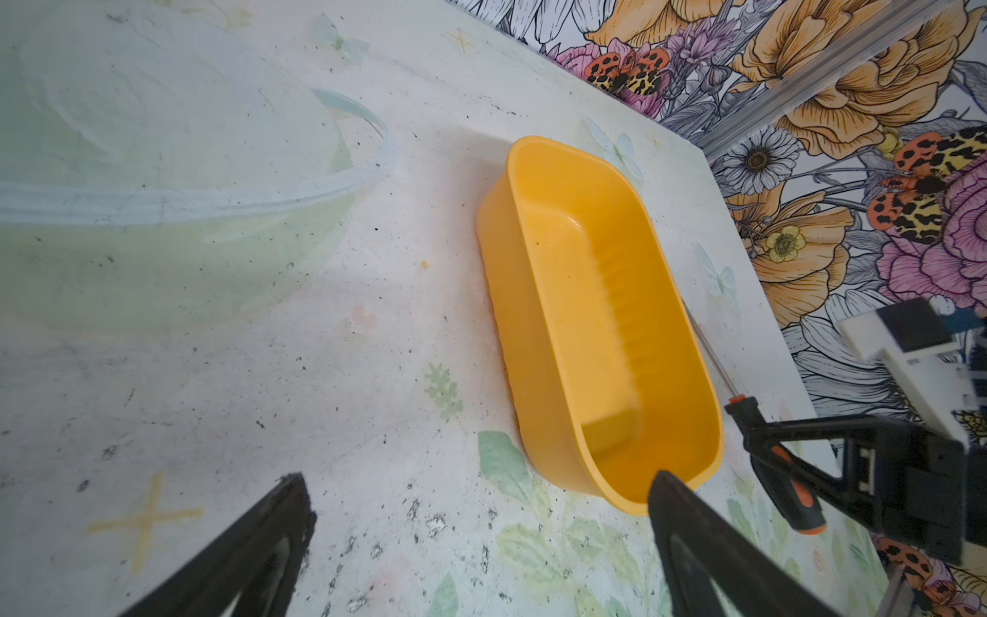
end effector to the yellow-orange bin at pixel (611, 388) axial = 184 millimetres
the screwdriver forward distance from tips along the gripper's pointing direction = 113 millimetres
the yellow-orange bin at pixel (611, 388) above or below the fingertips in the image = above
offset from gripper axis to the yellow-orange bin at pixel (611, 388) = 120 millimetres to the right / 122 millimetres down
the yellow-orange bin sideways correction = 120 millimetres to the right
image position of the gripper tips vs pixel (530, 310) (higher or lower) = lower
